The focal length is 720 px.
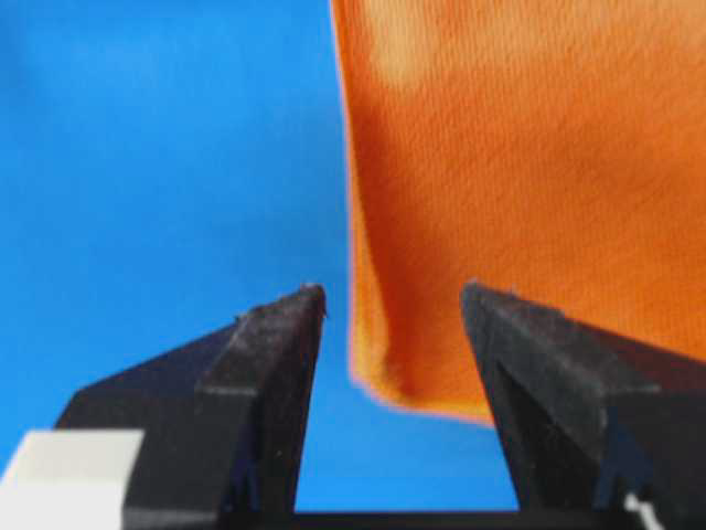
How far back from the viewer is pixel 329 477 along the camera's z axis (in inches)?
9.26

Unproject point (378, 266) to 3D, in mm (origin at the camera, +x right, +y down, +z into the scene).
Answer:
(9, -3, 216)

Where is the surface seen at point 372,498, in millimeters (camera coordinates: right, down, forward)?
(8, 72, 232)

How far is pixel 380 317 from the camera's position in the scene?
0.715ft

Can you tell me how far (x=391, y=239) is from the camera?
214 millimetres

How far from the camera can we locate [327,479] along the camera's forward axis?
23.6cm

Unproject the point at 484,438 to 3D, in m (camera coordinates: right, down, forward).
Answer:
(0.041, 0.050, 0.218)

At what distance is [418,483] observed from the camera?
0.741ft

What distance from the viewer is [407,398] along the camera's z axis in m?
0.221

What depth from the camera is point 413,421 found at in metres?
0.224

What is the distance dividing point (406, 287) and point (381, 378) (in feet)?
0.096

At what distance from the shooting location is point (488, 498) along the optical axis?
0.220 metres

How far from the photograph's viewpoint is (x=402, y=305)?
8.58 inches
